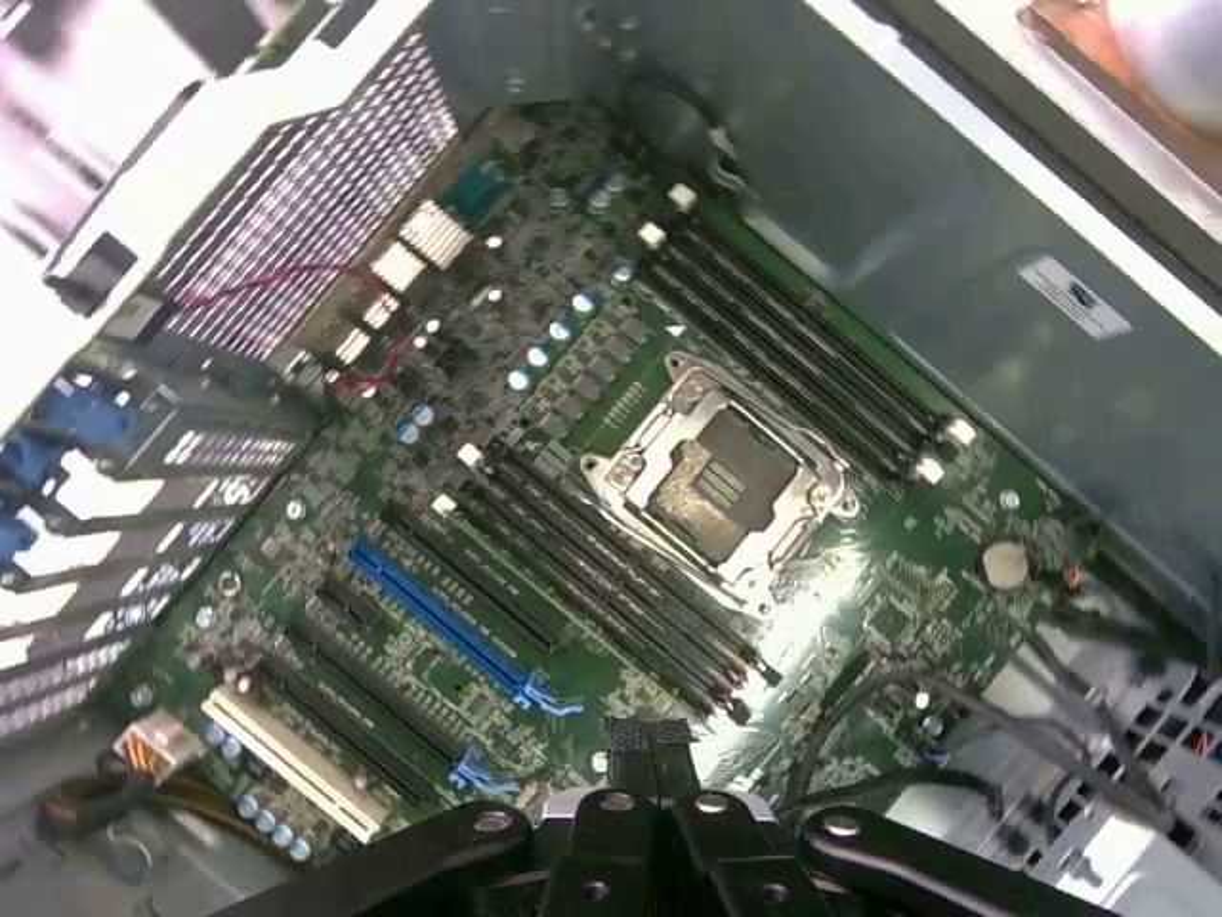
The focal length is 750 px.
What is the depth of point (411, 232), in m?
0.289
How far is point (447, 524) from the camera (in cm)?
31.7
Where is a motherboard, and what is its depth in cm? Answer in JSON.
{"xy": [617, 476], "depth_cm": 31.3}
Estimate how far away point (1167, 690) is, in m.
0.326
